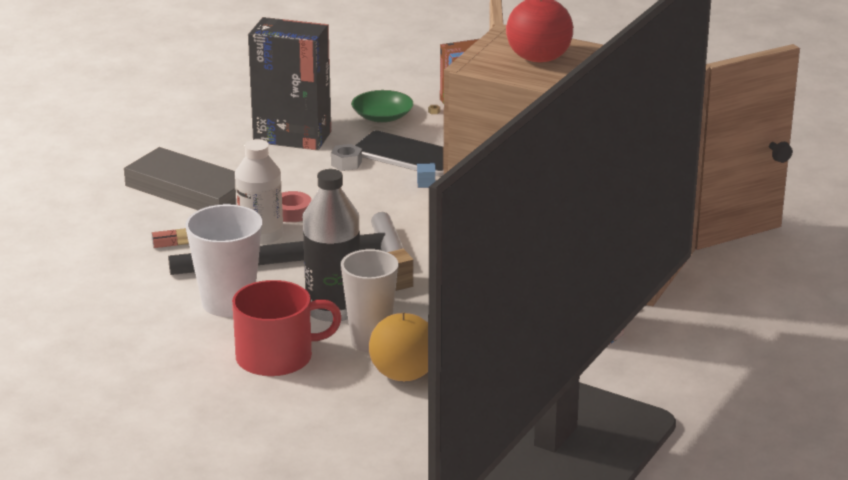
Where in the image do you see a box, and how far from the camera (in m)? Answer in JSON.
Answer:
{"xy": [290, 82], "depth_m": 2.698}

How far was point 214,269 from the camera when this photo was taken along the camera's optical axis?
231.9 cm

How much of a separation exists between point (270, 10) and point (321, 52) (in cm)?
50.5

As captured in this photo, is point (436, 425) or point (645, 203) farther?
point (645, 203)

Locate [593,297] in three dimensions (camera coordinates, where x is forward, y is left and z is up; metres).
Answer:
(2.060, -0.179, -0.061)

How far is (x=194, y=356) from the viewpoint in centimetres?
228.6

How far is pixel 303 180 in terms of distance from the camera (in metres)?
2.664

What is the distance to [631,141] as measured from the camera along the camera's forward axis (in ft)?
6.694

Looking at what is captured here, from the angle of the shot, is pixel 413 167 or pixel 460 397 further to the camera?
pixel 413 167

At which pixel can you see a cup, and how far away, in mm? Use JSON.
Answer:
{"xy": [368, 292], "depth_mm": 2243}

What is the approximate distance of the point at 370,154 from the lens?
8.905 ft

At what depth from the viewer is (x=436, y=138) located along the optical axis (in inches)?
109.21

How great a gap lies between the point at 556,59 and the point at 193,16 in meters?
0.939

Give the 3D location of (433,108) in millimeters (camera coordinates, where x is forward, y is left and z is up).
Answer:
(2849, -14, 192)

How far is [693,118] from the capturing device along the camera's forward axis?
7.181 ft

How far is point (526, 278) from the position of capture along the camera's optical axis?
189.0 cm

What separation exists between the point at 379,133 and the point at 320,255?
1.622 feet

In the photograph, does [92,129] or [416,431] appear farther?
[92,129]

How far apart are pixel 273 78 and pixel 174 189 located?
0.738 ft
